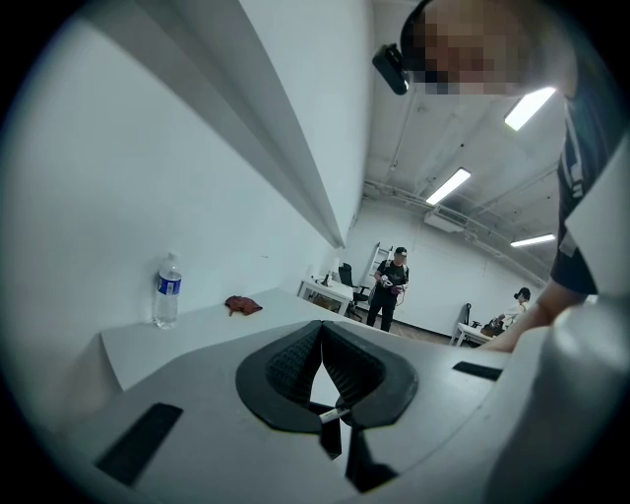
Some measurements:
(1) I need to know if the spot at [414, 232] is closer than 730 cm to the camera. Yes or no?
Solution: yes
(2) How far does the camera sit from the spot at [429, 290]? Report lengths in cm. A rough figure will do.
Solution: 314 cm
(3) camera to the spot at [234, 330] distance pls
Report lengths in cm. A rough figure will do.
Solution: 43 cm
